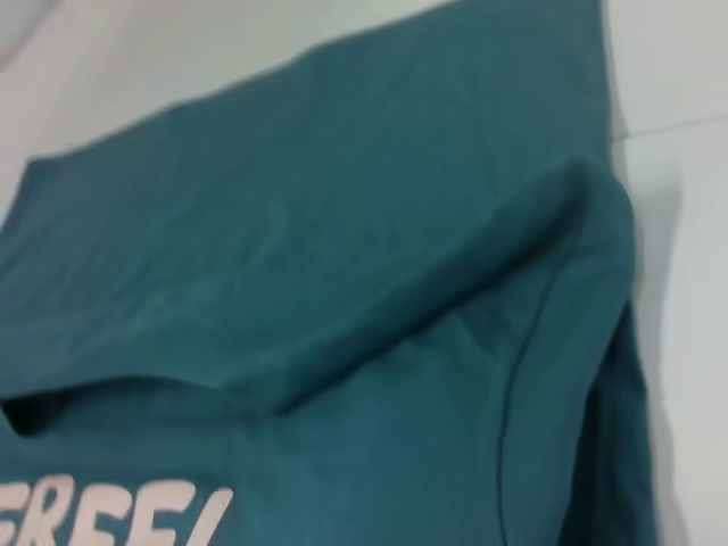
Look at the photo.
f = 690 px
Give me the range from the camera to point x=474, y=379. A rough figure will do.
28 centimetres

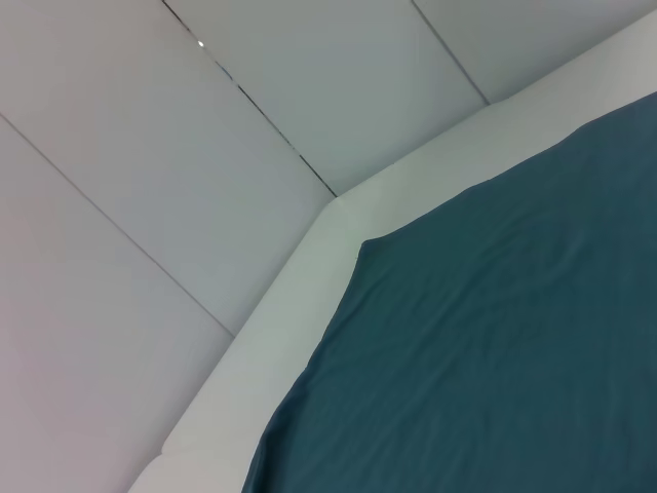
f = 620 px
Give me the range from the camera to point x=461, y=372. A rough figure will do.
49 centimetres

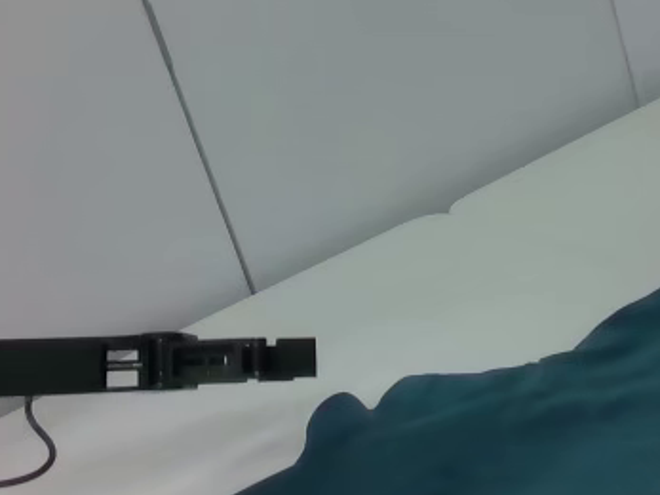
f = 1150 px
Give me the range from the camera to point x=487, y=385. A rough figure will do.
62 centimetres

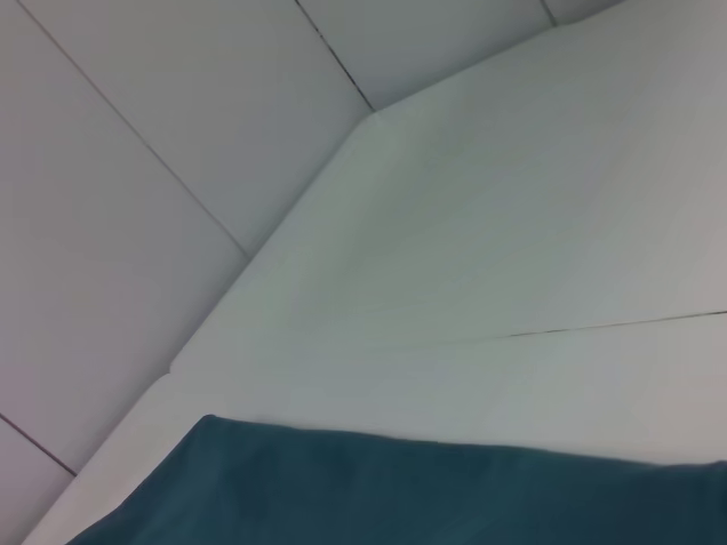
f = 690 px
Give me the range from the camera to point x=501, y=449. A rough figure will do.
43 centimetres

